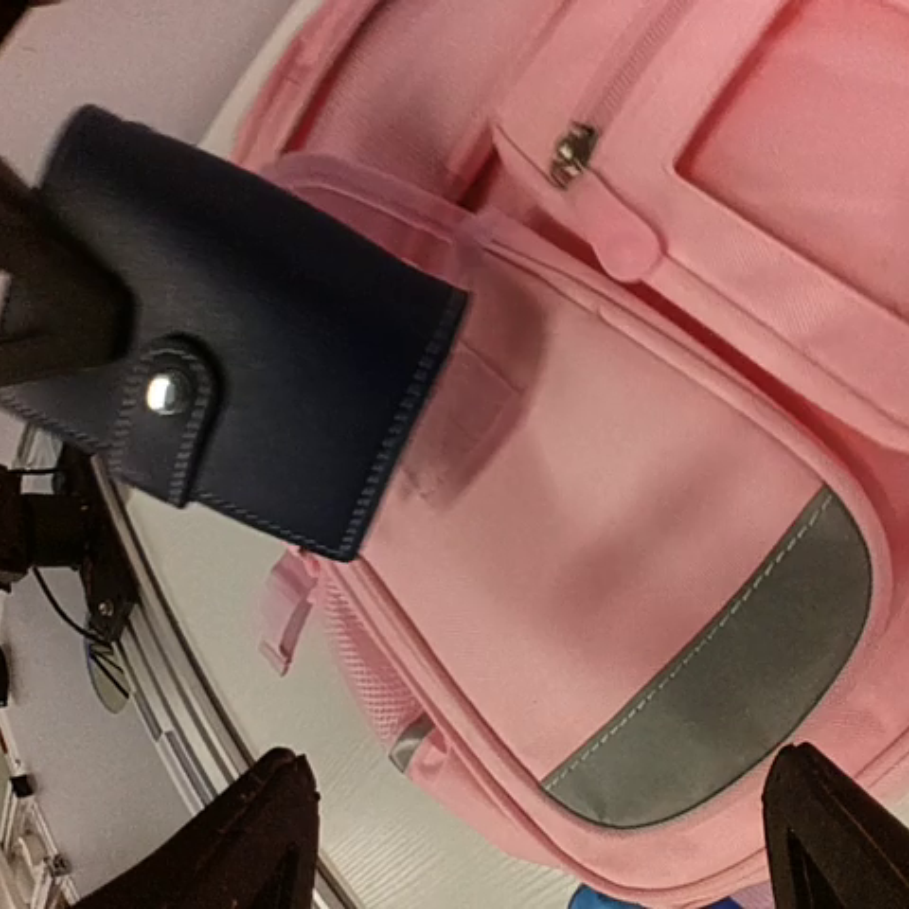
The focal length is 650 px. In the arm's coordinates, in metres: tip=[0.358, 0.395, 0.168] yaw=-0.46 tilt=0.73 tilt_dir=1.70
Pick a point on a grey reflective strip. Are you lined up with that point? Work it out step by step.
Grey reflective strip: at (731, 699)
Going straight down, the gripper lands at: (661, 702)
Offset right in the picture: about 0.017 m
Offset up in the picture: about 0.002 m
Picture right, in the arm's axes = (cos(yaw), sin(yaw)) = (cos(-0.46), sin(-0.46)) = (0.896, -0.444)
Picture up, in the arm's axes = (-sin(yaw), cos(yaw)) = (0.444, 0.896)
Move = offset right * picture right + offset up * picture up = 0.017 * (0.896, -0.444) + 0.002 * (0.444, 0.896) = (0.016, -0.006) m
Target = tip + move = (0.358, 0.395) + (0.016, -0.006) = (0.374, 0.389) m
Length of the move = sqrt(0.016^2 + (-0.006)^2) = 0.017 m
Lined up (within 0.02 m)? 0.017 < 0.02, so yes
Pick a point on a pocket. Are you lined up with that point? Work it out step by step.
Pocket: at (891, 194)
Going straight down, the gripper lands at: (661, 702)
Offset right in the picture: about 0.059 m
Offset up in the picture: about 0.111 m
Picture right, in the arm's axes = (cos(yaw), sin(yaw)) = (cos(-0.46), sin(-0.46)) = (0.896, -0.444)
Picture up, in the arm's axes = (-sin(yaw), cos(yaw)) = (0.444, 0.896)
Move = offset right * picture right + offset up * picture up = 0.059 * (0.896, -0.444) + 0.111 * (0.444, 0.896) = (0.102, 0.073) m
Target = tip + move = (0.358, 0.395) + (0.102, 0.073) = (0.460, 0.468) m
Length of the move = sqrt(0.102^2 + 0.073^2) = 0.125 m
Lined up (within 0.02 m)? 0.125 >= 0.02, so no
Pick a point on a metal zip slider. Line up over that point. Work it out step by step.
Metal zip slider: at (574, 150)
Going straight down, the gripper lands at: (661, 702)
Offset right in the picture: about -0.014 m
Offset up in the picture: about 0.134 m
Picture right, in the arm's axes = (cos(yaw), sin(yaw)) = (cos(-0.46), sin(-0.46)) = (0.896, -0.444)
Picture up, in the arm's axes = (-sin(yaw), cos(yaw)) = (0.444, 0.896)
Move = offset right * picture right + offset up * picture up = -0.014 * (0.896, -0.444) + 0.134 * (0.444, 0.896) = (0.047, 0.126) m
Target = tip + move = (0.358, 0.395) + (0.047, 0.126) = (0.405, 0.521) m
Length of the move = sqrt(0.047^2 + 0.126^2) = 0.134 m
Lined up already (within 0.02 m)? 0.134 >= 0.02, so no
